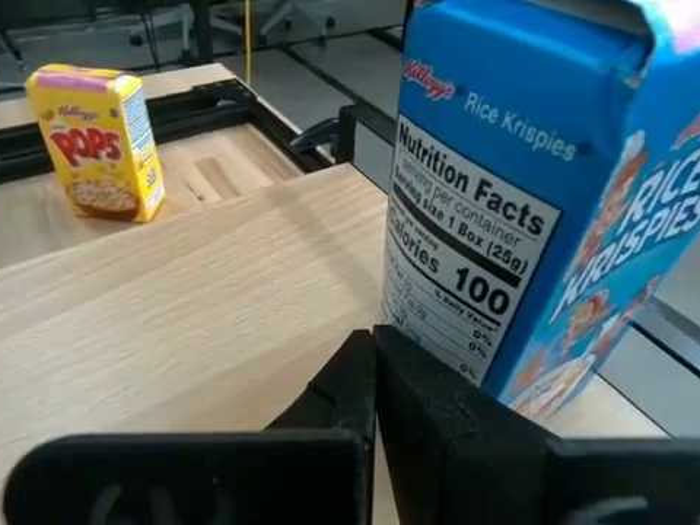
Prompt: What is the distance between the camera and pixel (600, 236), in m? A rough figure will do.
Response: 0.08

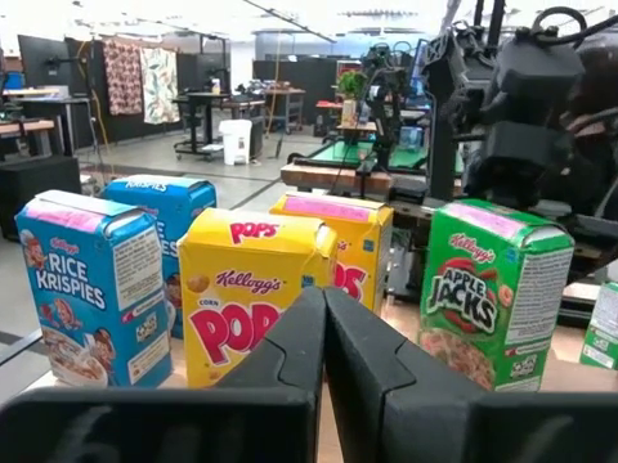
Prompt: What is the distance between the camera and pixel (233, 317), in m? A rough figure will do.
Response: 0.21

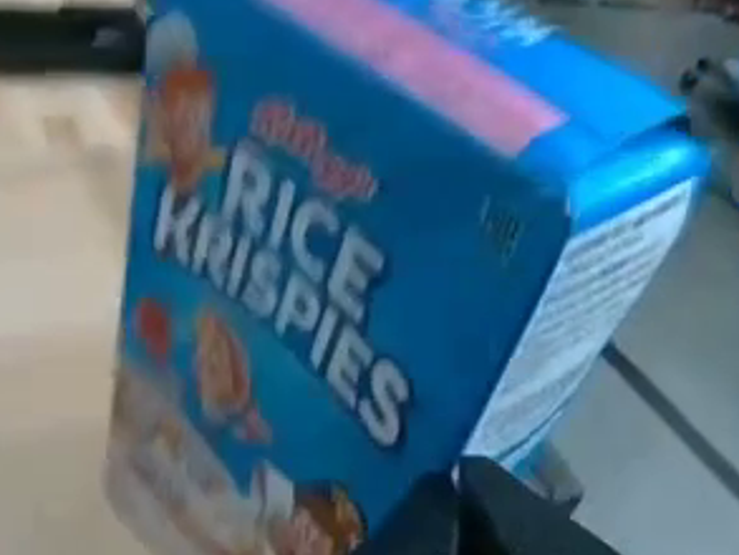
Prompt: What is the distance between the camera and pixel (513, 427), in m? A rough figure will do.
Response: 0.11

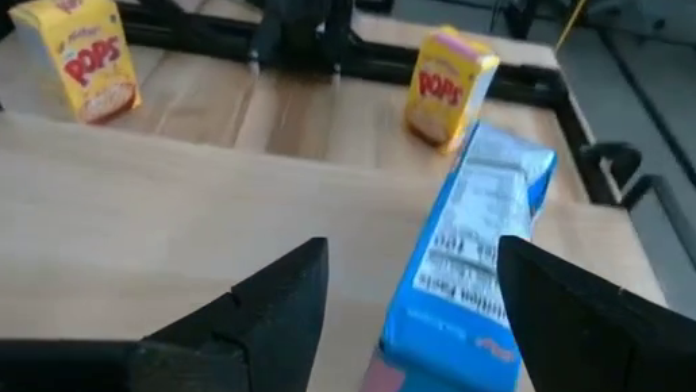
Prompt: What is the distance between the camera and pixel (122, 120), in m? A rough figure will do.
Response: 0.48

